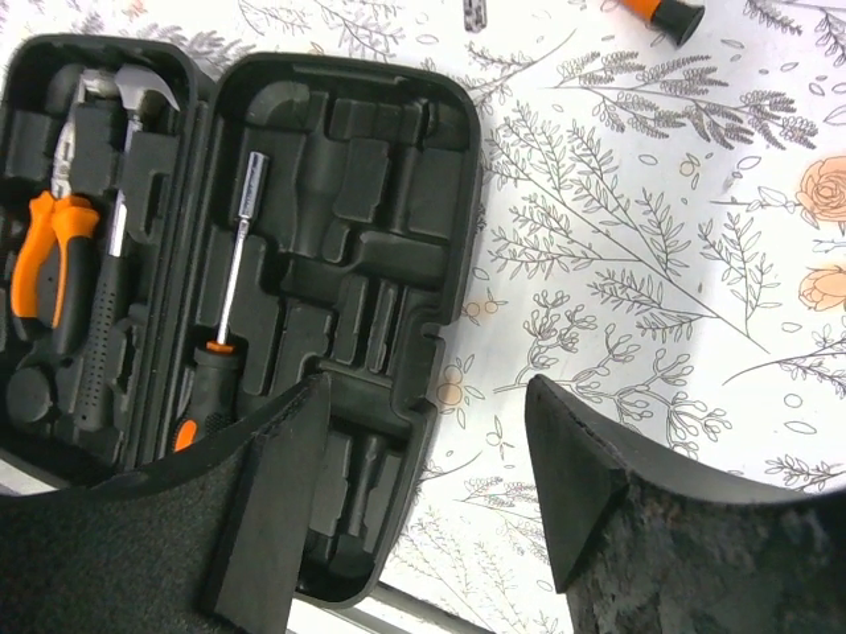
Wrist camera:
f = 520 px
After a horizontal flip of this photo, the gripper would be on which side of the screwdriver at pixel (209, 412): left or right?
A) left
B) right
Answer: A
If the gripper swept sideways toward the screwdriver at pixel (209, 412), which of its sides, left or right, would the gripper reach first, as seen from the camera?
A) left
B) right
Answer: B
